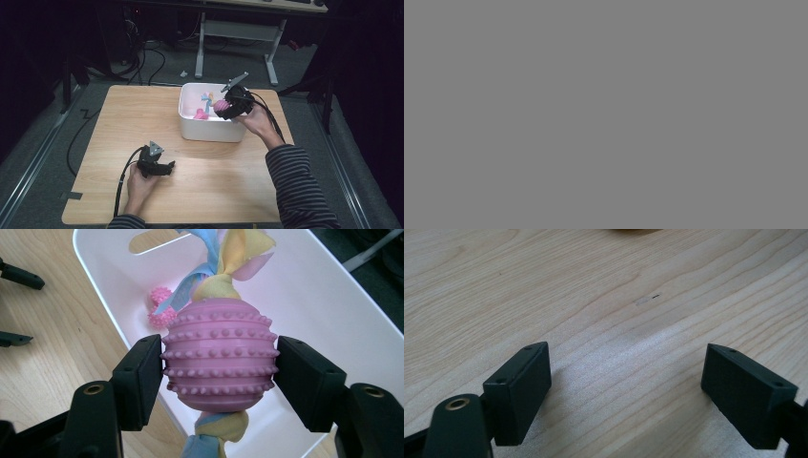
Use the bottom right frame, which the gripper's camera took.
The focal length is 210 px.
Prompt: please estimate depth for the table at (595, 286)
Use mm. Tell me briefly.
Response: The camera is separated from the table at (595, 286) by 134 mm.

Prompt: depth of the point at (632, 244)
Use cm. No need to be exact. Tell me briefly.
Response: The point at (632, 244) lies at roughly 15 cm from the camera.

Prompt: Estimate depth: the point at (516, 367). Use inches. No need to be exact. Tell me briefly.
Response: Looking through the camera, the point at (516, 367) is about 3 in away.

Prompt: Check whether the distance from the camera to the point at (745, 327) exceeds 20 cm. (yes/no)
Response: No.

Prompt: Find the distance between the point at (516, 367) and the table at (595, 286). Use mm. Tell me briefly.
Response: Straight-line distance, the point at (516, 367) to the table at (595, 286): 83 mm.

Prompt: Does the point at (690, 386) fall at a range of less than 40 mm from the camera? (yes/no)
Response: No.

